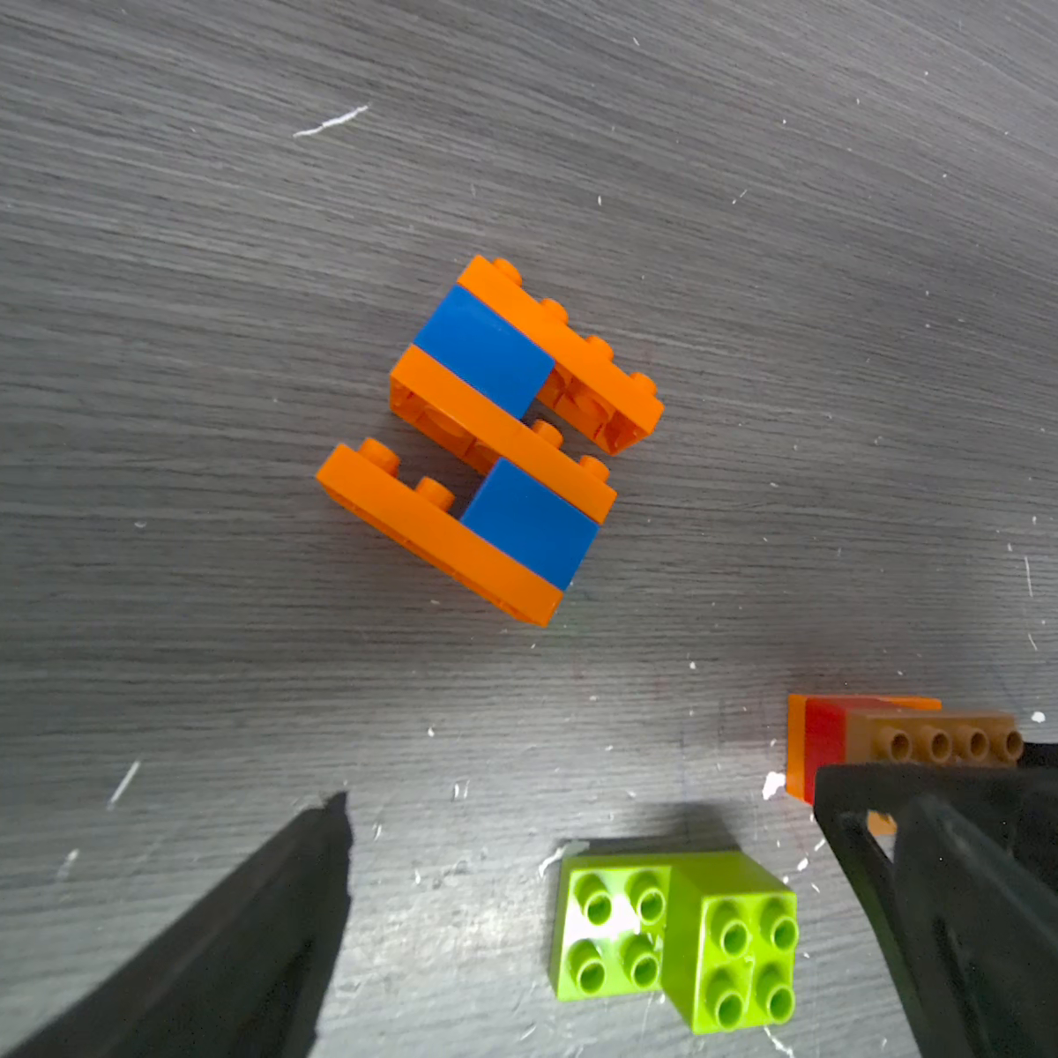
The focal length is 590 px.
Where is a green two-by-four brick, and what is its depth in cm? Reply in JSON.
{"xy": [682, 923], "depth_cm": 16.6}
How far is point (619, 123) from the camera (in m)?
0.211
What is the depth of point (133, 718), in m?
0.141
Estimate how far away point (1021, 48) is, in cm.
31.0
